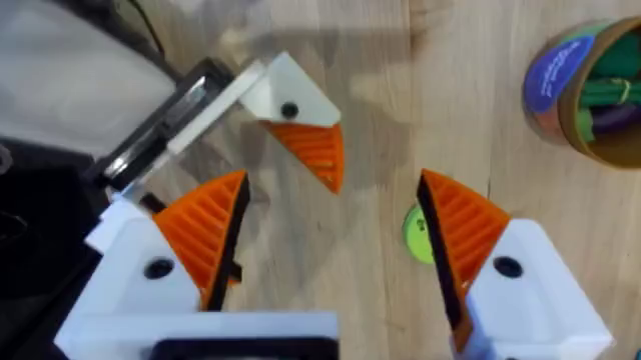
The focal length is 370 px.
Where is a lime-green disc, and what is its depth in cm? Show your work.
Pixel: (415, 225)
Opposite edges: (411, 209), (421, 261)
Size in pixels = √((421 - 411)² + (261 - 209)²) = 53 px
True size ≈ 6.7 cm
Distance = focal length · true size / size in pixels = 370 · 6.7 / 53 = 46.8 cm
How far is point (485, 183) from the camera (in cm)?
43.6
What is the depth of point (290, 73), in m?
0.212
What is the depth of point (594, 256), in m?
0.481
